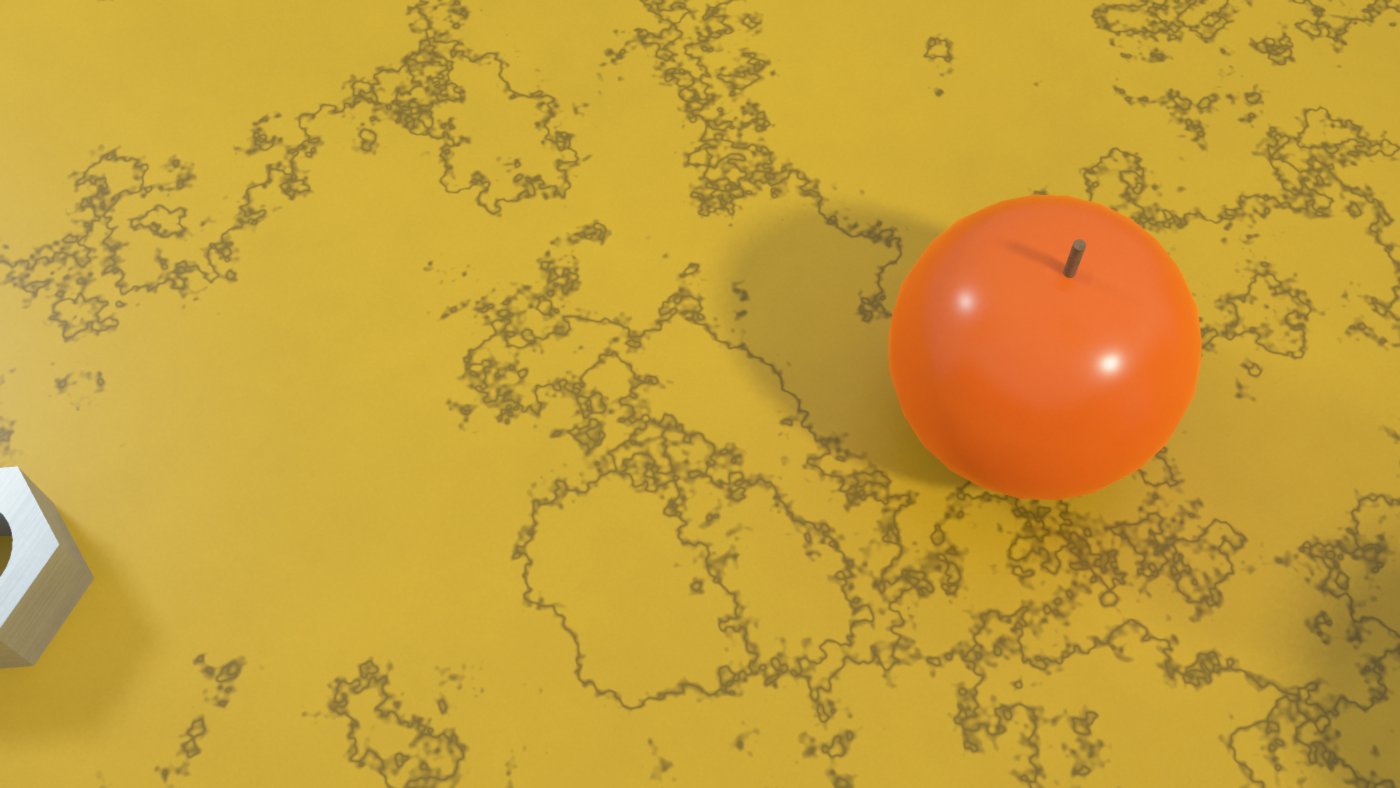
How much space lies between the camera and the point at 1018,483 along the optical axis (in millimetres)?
315

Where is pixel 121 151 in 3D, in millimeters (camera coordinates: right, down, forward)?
(-150, -63, 394)

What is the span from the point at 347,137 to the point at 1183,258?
8.42 inches

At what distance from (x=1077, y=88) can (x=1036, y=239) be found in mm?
109

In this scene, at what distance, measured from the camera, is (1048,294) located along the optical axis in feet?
0.98

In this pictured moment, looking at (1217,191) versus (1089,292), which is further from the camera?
(1217,191)

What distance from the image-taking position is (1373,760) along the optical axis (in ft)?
1.04

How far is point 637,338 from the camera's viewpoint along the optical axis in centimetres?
36.6

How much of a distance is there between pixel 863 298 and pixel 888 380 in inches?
0.91

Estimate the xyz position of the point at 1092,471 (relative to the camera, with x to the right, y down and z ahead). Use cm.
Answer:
(8.0, 1.6, 30.9)

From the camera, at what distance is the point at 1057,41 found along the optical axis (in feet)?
1.33

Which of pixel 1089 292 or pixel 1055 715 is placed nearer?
pixel 1089 292

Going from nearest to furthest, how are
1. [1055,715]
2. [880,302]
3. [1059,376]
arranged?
[1059,376]
[1055,715]
[880,302]

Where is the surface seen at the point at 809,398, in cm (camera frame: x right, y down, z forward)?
(2.6, 0.1, 35.8)

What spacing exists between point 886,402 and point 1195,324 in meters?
0.07

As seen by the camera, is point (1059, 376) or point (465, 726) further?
point (465, 726)

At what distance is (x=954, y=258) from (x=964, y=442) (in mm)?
38

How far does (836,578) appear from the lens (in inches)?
13.26

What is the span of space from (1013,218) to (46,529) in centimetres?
21.4

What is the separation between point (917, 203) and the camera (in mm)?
383

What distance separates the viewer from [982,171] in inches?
15.23

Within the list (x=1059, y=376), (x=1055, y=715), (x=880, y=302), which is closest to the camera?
(x=1059, y=376)

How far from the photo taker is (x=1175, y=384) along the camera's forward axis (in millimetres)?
306
